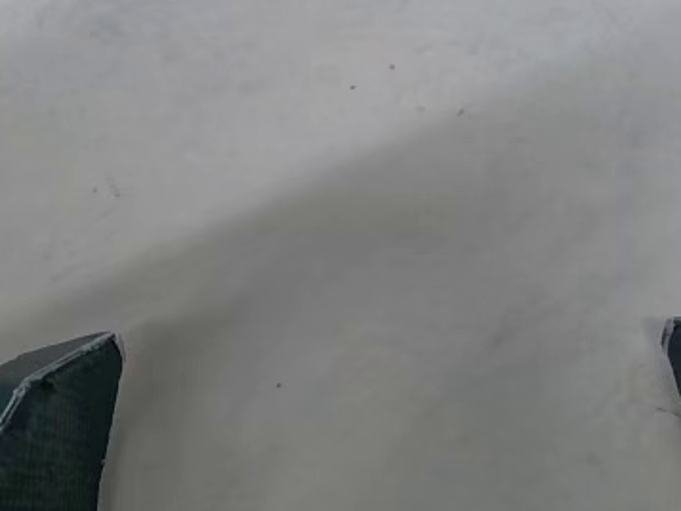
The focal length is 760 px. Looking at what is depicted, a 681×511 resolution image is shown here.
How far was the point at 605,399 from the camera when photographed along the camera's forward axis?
0.10 meters

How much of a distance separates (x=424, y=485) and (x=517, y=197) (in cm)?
5.3

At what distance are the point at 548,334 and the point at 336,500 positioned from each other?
0.04 metres

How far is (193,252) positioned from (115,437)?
0.03 metres

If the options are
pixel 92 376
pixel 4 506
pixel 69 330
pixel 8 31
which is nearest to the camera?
pixel 4 506

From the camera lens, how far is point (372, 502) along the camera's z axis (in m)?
0.09

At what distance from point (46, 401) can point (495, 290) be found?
2.59 inches

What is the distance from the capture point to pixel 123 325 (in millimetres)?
113

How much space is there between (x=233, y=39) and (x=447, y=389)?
9.8 centimetres

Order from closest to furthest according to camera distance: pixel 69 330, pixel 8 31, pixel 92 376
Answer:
pixel 92 376, pixel 69 330, pixel 8 31

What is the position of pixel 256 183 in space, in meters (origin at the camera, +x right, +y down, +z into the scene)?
(-0.015, -0.012, 0.132)

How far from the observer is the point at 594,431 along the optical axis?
9.4 centimetres

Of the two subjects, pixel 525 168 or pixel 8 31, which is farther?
pixel 8 31

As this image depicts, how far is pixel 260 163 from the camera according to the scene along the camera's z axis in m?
0.14

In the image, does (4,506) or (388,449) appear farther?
(388,449)

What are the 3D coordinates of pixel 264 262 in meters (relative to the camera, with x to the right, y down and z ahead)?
(-0.012, 0.001, 0.120)

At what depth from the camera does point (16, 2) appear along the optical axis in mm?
184

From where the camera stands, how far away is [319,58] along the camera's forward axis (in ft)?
0.52

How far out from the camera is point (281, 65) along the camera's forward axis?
156 mm

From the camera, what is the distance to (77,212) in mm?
130

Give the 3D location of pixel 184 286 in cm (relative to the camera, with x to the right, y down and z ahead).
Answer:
(-2.4, 0.5, 11.7)

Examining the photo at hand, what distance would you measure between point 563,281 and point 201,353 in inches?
2.17

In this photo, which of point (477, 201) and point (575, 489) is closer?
point (575, 489)
